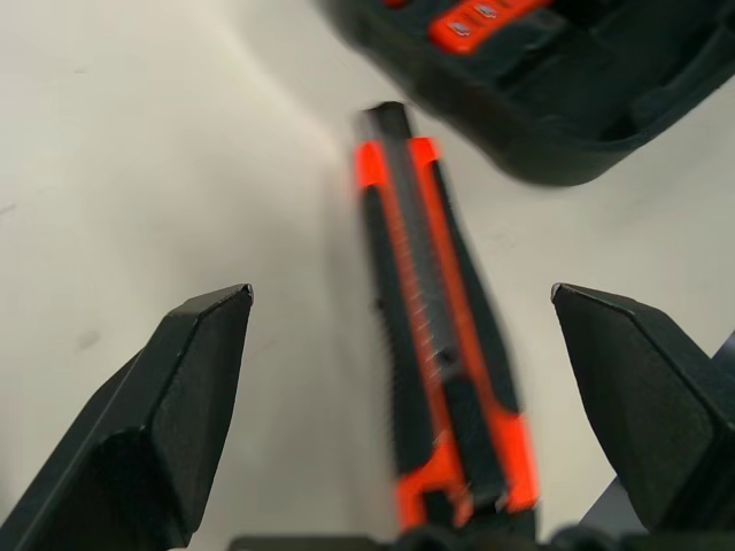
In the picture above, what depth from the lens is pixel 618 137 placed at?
158 millimetres

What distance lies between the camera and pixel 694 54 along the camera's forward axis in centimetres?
17.2

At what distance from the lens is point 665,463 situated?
2.59 inches

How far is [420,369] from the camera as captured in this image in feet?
0.41

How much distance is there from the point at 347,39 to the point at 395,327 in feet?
0.39

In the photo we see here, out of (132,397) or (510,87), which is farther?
(510,87)

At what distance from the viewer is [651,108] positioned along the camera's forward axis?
156mm

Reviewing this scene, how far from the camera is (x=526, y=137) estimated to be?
148mm

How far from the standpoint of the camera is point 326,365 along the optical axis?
0.14 metres

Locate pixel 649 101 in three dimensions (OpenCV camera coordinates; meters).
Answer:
(0.099, -0.062, 0.158)

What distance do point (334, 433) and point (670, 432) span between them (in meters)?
0.09

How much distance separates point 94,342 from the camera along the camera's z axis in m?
0.14

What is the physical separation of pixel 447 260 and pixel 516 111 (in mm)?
55

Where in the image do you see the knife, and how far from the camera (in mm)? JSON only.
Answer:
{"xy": [442, 379], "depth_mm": 121}

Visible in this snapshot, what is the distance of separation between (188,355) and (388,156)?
0.347ft

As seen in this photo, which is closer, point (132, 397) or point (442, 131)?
point (132, 397)

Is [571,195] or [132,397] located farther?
[571,195]

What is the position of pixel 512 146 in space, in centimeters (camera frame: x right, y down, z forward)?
(5.0, -4.5, 15.6)
